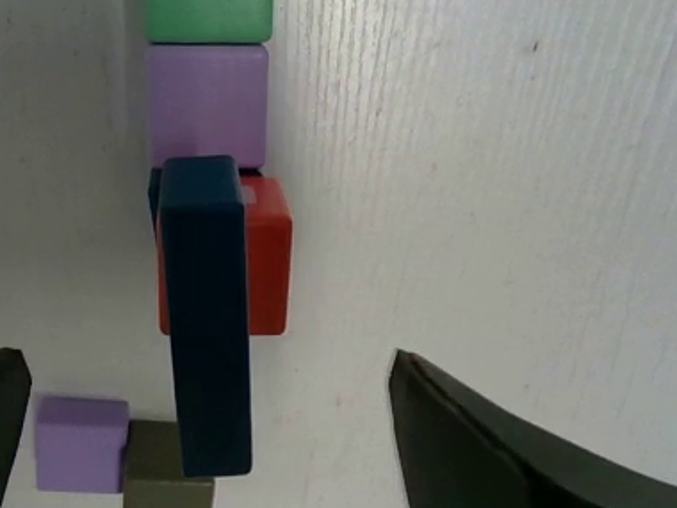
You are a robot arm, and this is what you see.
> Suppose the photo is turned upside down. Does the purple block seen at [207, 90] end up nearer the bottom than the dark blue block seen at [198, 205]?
Yes
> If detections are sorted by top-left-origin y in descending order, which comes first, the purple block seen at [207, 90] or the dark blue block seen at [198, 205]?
The dark blue block
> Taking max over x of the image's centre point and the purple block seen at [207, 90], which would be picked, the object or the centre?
The centre
